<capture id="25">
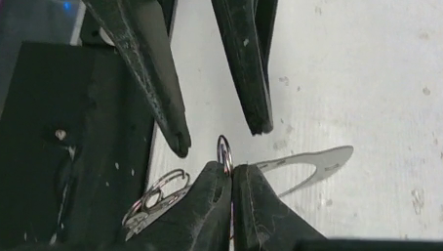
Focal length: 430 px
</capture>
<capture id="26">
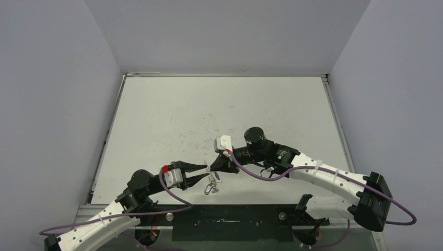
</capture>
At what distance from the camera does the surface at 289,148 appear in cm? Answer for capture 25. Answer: About 36.5 cm.
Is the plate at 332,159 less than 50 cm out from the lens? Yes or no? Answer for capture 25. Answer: Yes.
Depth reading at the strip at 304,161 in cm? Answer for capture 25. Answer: About 36.0 cm.
